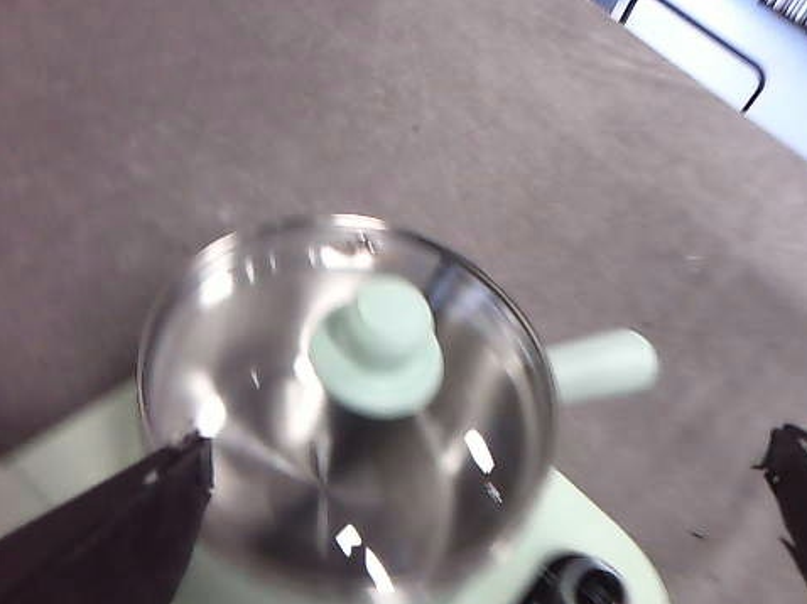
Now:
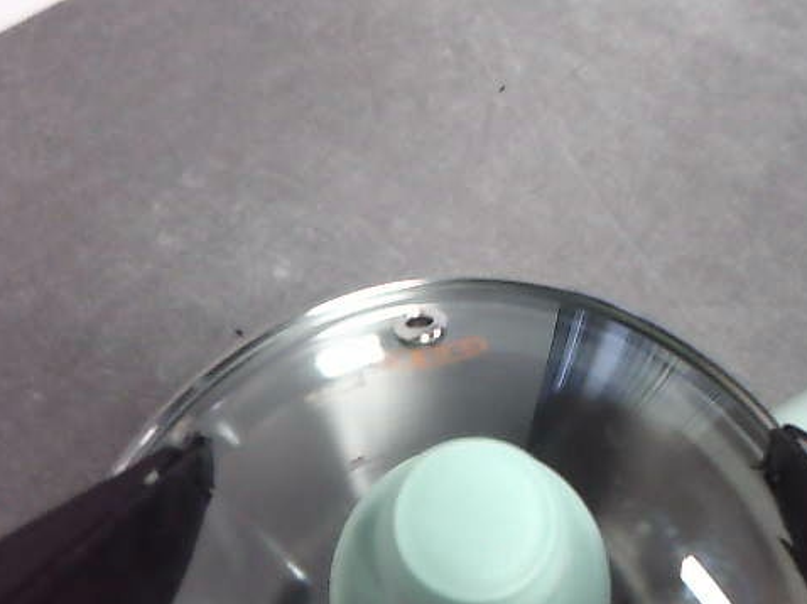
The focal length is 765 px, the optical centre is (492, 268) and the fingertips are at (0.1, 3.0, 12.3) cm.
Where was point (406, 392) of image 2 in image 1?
[343, 285]
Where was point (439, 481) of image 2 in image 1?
[380, 297]
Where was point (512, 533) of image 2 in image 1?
[412, 322]
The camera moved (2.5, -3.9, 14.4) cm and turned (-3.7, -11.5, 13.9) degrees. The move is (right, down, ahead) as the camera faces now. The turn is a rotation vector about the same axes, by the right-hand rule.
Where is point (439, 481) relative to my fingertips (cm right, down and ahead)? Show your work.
Match in image 1: (380, 297)
Lens distortion: small
Corrected for the turn = (380, 297) rotated by (3.7, 11.5, -13.9) degrees = (537, 255)
Parallax in y = 255 - 481 = -226 px
Pixels from centre = 255 - 268 = -13 px
Depth = (focal length * move down - pixels from centre * move ahead) / parallax = (765 * (-3.9) - (-13) * 14.4) / (-226) = (-2983.5 - (-187.2)) / (-226) = -2796.3 / (-226) = 12.4 cm
Right of the camera = (x - centre x) * depth / focal length = (439 - 492) * 12.4 / 765 = -0.9 cm
Down from the camera = (y - centre y) * depth / focal length = (481 - 268) * 12.4 / 765 = 3.5 cm
From the fingertips = (right, down, depth) - fingertips = (-0.9, 3.5, 12.4) - (0.1, 3.0, 12.3) = (-1.0, 0.5, 0.1) cm
Between the fingers? yes
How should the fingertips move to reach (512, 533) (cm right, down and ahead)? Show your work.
Match in image 1: (412, 322)
Lens distortion: small
Corrected for the turn = (412, 322) rotated by (3.7, 11.5, -13.9) degrees = (574, 272)
Parallax in y = 272 - 533 = -261 px
Pixels from centre = 272 - 268 = 4 px
Depth = (focal length * move down - pixels from centre * move ahead) / parallax = (765 * (-3.9) - 4 * 14.4) / (-261) = (-2983.5 - 57.6) / (-261) = -3041.1 / (-261) = 11.7 cm
Right of the camera = (x - centre x) * depth / focal length = (512 - 492) * 11.7 / 765 = 0.3 cm
Down from the camera = (y - centre y) * depth / focal length = (533 - 268) * 11.7 / 765 = 4.1 cm
From the fingertips = (right, down, depth) - fingertips = (0.3, 4.1, 11.7) - (0.1, 3.0, 12.3) = (0.2, 1.1, -0.6) cm
Between the fingers? yes
